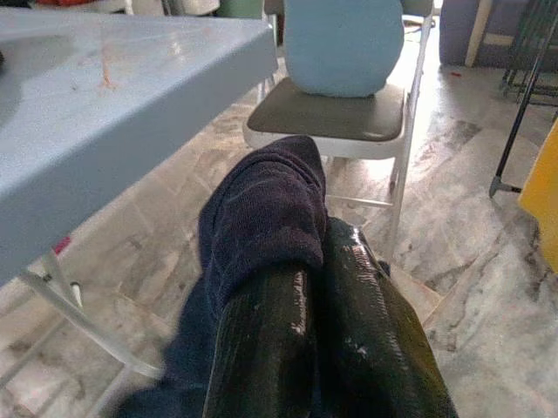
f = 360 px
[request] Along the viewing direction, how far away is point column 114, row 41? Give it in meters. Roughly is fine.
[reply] In this image, the depth of point column 114, row 41 is roughly 0.34 meters.
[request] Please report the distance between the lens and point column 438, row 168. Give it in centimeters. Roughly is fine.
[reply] Point column 438, row 168 appears at a camera distance of 137 centimeters.
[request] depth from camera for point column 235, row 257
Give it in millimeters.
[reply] Seen from the camera, point column 235, row 257 lies at a depth of 69 millimeters.
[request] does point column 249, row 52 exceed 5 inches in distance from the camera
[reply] yes
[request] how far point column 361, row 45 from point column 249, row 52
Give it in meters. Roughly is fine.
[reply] The straight-line distance between point column 361, row 45 and point column 249, row 52 is 0.65 meters.
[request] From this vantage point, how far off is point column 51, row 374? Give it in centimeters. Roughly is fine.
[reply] The range from the camera to point column 51, row 374 is 85 centimeters.
